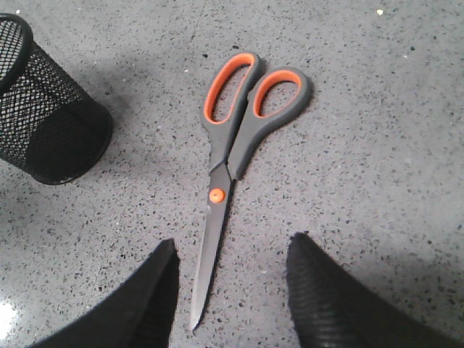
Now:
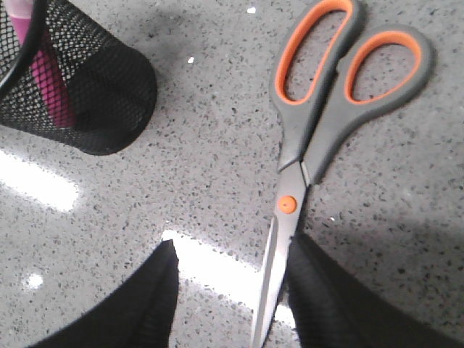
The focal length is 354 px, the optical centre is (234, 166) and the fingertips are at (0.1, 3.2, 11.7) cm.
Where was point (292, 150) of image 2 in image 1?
[219, 155]
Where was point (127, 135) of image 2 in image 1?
[84, 164]
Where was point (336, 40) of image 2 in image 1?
[245, 79]
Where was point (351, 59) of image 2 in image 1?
[257, 90]
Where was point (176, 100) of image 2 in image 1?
[126, 136]
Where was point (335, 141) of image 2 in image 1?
[250, 145]
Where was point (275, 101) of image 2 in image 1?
[204, 123]
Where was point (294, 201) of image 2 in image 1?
[222, 192]
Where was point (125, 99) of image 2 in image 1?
[84, 131]
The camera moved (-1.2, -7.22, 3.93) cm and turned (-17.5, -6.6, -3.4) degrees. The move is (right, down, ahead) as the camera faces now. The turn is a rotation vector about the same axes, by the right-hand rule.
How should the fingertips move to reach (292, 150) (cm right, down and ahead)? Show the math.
In image 1: (219, 155)
Lens distortion: small
With the camera's turn undone = (219, 155) rotated by (17.5, 6.6, 3.4) degrees = (265, 42)
Disparity in y = 42 - 150 = -108 px
Pixels from centre = 42 - 166 = -124 px
Depth = (focal length * move down - pixels from centre * move ahead) / disparity = (354 * (-7.22) - (-124) * 3.93) / (-108) = (-2555.88 - (-487.32)) / (-108) = -2068.56 / (-108) = 19.2 cm
Right of the camera = (x - centre x) * depth / focal length = (292 - 234) * 19.2 / 354 = 3.1 cm
Down from the camera = (y - centre y) * depth / focal length = (150 - 166) * 19.2 / 354 = -0.9 cm
From the fingertips = (right, down, depth) - fingertips = (3.1, -0.9, 19.2) - (0.1, 3.2, 11.7) = (3.0, -4.1, 7.5) cm
Is that point where the fingertips would close? no
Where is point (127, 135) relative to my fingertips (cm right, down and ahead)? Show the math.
In image 1: (84, 164)
Lens distortion: small
With the camera's turn undone = (84, 164) rotated by (17.5, 6.6, 3.4) degrees = (127, 47)
Disparity in y = 47 - 135 = -88 px
Pixels from centre = 47 - 166 = -119 px
Depth = (focal length * move down - pixels from centre * move ahead) / disparity = (354 * (-7.22) - (-119) * 3.93) / (-88) = (-2555.88 - (-467.67)) / (-88) = -2088.21 / (-88) = 23.7 cm
Right of the camera = (x - centre x) * depth / focal length = (127 - 234) * 23.7 / 354 = -7.2 cm
Down from the camera = (y - centre y) * depth / focal length = (135 - 166) * 23.7 / 354 = -2.1 cm
From the fingertips = (right, down, depth) - fingertips = (-7.2, -2.1, 23.7) - (0.1, 3.2, 11.7) = (-7.3, -5.3, 12.0) cm
Is that point where the fingertips would close? no
